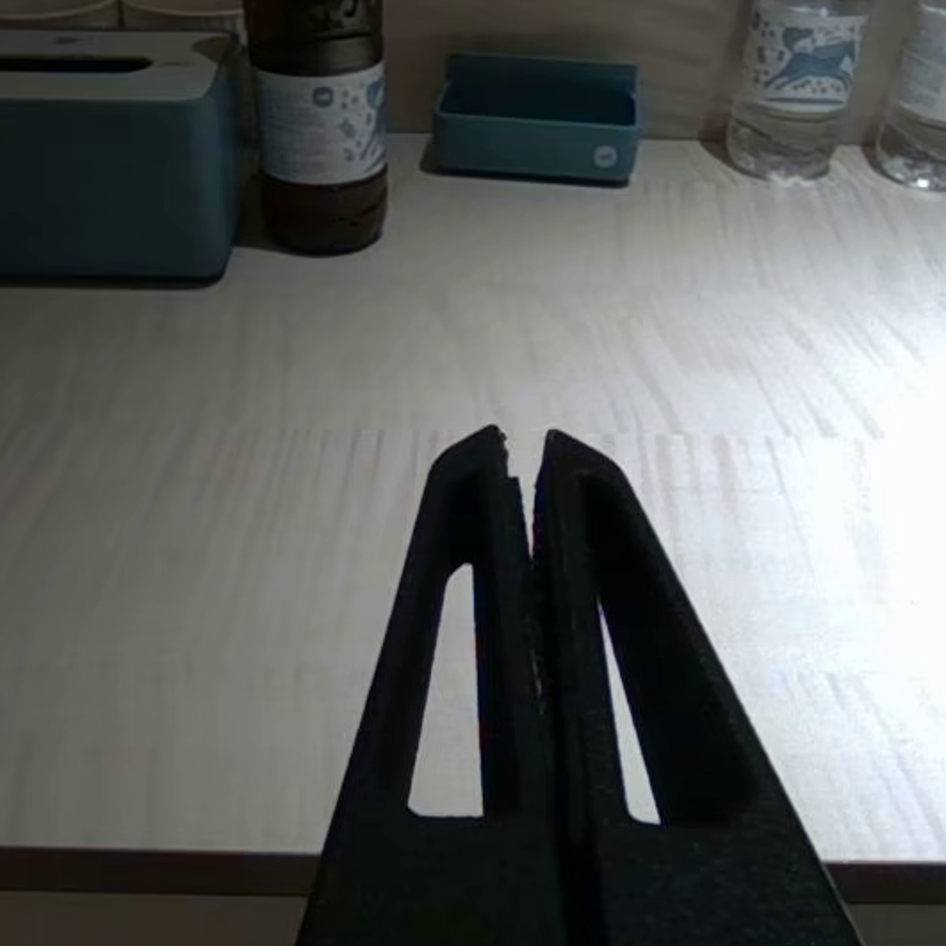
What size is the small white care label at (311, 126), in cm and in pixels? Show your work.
Actual size ≈ 6.0 cm
Opposite edges: (259, 129), (384, 123)
Apparent size = √((384 - 259)² + (129 - 123)²) = 125 px
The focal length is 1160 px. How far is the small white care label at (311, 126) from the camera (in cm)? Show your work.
Distance = focal length · actual size / apparent size = 1160 · 6.0 / 125 = 55.7 cm
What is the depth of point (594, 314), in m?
0.545
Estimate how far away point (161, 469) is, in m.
0.441
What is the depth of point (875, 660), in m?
0.370
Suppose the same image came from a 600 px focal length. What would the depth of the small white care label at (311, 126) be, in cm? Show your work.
Distance = focal length · actual size / apparent size = 600 · 6.0 / 125 = 28.8 cm
